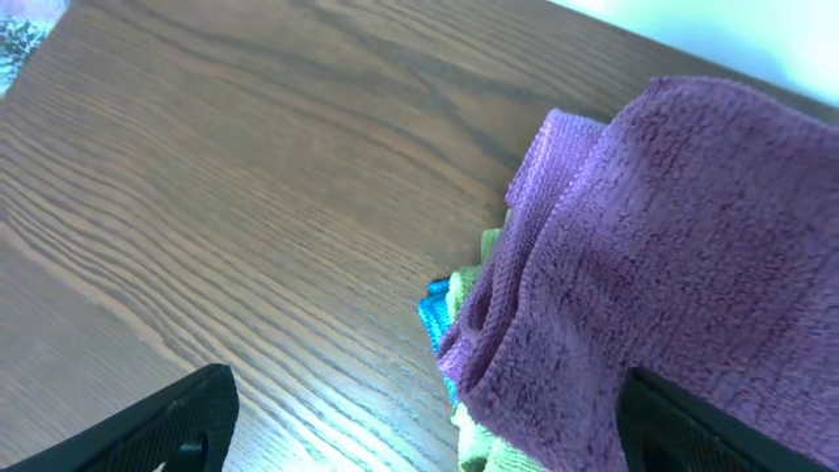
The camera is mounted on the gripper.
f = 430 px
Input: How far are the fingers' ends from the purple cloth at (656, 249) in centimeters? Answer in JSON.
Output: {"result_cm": 9.1}
